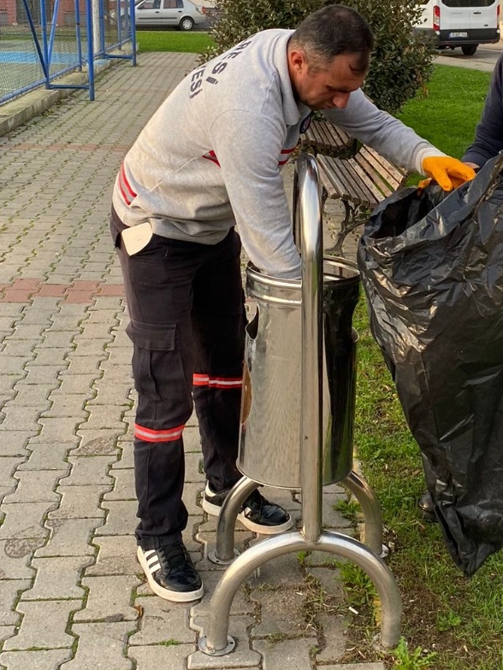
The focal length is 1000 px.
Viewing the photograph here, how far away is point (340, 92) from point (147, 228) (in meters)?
0.64

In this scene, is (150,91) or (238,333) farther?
(150,91)

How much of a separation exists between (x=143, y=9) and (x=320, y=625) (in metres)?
35.3

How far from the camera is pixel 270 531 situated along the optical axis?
10.7 ft

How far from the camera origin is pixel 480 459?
242 cm

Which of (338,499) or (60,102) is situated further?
(60,102)

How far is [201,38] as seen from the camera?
30019 millimetres

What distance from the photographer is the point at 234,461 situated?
330cm

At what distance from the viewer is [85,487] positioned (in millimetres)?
3579

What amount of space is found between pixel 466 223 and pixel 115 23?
19.1 m

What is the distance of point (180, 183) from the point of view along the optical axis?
2.58m

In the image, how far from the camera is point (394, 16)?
7.82 metres

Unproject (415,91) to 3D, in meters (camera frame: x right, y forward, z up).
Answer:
(1.44, 8.61, 2.15)

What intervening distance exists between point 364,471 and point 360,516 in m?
0.23

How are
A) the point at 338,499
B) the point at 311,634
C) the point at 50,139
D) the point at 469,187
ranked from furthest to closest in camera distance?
the point at 50,139 > the point at 338,499 > the point at 311,634 > the point at 469,187

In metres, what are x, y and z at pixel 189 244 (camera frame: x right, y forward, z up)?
(-0.17, 2.73, 0.25)

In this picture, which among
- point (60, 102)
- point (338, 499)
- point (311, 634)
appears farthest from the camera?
point (60, 102)

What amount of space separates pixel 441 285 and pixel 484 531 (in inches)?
24.9

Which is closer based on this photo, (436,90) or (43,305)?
(43,305)

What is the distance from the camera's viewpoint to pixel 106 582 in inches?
120

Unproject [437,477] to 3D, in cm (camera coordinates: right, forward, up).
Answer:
(46, 248, -35)

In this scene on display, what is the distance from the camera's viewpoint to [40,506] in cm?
346

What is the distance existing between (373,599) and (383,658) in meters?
0.24
